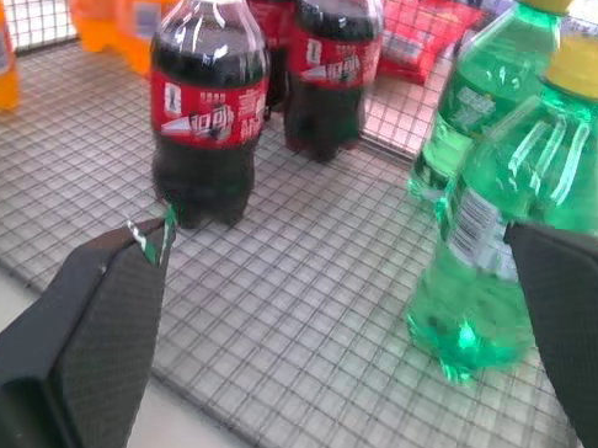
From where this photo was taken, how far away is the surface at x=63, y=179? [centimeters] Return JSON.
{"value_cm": 31.9}
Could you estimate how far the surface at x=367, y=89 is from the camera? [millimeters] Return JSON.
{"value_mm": 359}
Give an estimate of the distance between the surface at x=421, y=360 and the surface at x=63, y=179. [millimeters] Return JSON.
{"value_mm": 252}
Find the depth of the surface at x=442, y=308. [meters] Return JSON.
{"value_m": 0.237}
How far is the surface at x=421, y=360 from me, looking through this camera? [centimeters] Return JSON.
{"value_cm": 26.2}
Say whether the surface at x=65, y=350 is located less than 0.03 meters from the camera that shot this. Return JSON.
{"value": false}
